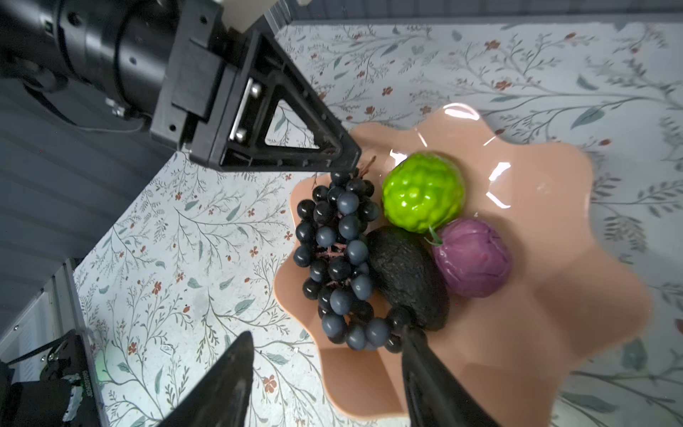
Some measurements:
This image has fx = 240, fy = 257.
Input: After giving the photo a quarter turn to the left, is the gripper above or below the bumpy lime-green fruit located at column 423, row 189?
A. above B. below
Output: B
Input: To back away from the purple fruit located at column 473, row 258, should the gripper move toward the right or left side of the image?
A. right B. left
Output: B
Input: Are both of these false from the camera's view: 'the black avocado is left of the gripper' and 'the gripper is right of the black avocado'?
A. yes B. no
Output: A
